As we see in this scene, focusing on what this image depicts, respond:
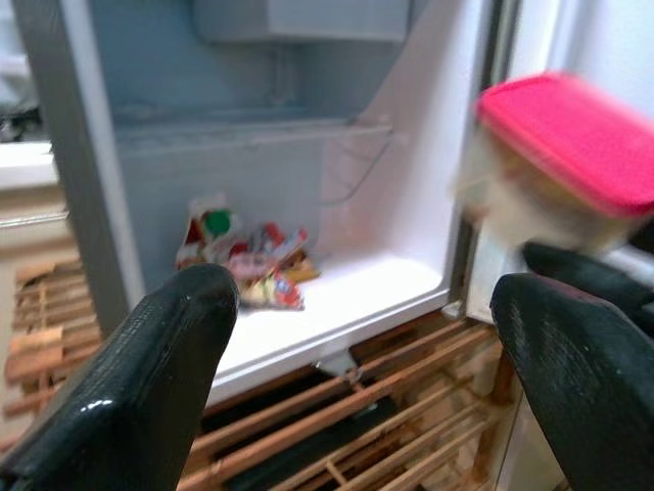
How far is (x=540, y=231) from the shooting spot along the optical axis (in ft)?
0.788

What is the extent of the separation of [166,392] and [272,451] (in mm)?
330

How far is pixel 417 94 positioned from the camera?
1.605 feet

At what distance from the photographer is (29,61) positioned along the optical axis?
0.219 m

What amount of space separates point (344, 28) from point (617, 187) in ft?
1.101

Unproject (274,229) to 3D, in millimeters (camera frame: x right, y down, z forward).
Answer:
(-65, -21, 499)

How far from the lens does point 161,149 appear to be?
377 mm

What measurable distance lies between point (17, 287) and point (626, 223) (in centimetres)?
76.6

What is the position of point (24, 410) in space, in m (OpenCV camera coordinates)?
(-0.273, 0.147, 0.370)

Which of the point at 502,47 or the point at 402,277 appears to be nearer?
the point at 502,47

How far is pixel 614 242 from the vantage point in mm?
204

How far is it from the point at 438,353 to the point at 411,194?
20.3 centimetres

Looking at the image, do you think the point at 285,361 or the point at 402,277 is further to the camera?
the point at 402,277

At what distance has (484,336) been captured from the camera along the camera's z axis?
0.534m

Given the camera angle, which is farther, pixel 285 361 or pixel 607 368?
pixel 285 361

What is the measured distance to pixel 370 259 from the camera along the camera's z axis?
59.3 cm

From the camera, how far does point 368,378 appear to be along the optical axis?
1.488 ft

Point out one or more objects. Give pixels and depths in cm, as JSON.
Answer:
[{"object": "wooden rack", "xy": [329, 412], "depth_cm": 38.7}]
